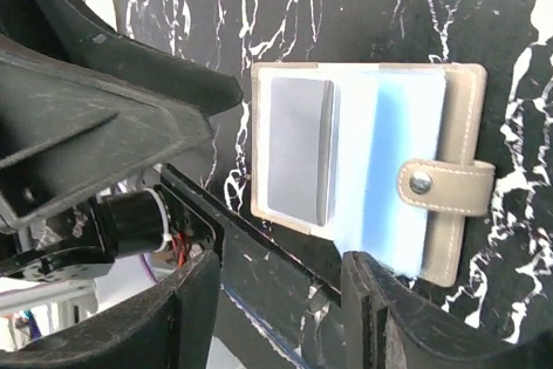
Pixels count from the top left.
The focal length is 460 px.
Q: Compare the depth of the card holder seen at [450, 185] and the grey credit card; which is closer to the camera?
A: The card holder
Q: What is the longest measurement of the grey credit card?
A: 8.4 cm
